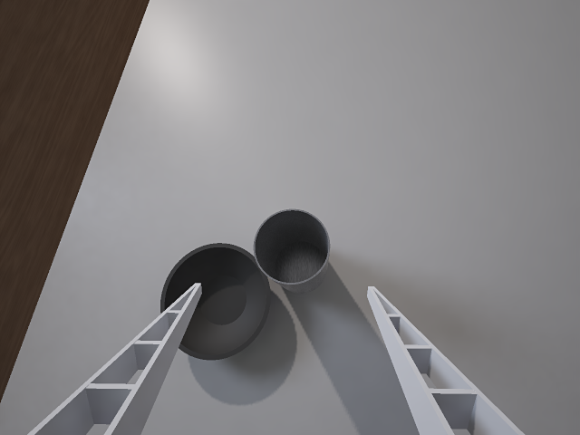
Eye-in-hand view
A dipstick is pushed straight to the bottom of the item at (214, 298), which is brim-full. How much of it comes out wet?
0.023 m.
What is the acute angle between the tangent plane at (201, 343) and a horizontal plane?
48°.
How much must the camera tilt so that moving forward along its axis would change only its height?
19°.
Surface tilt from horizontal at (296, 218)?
90°.
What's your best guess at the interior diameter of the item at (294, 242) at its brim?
0.050 m.
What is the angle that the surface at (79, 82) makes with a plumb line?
0°.
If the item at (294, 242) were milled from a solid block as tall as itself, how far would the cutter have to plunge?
0.088 m.
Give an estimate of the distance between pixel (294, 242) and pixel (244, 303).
0.074 m.
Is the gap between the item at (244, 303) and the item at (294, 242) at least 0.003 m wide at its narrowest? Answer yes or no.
Yes.
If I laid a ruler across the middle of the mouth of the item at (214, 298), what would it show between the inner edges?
0.090 m.
